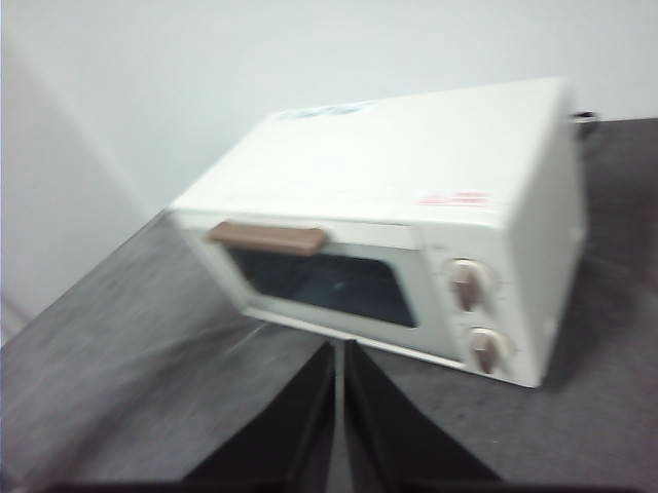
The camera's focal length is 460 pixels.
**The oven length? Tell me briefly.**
The span of the oven along its longest direction is 39.5 cm.

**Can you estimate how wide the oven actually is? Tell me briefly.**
The breadth of the oven is about 26.5 cm.

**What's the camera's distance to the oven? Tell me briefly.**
Seen from the camera, the oven lies at a depth of 33.6 cm.

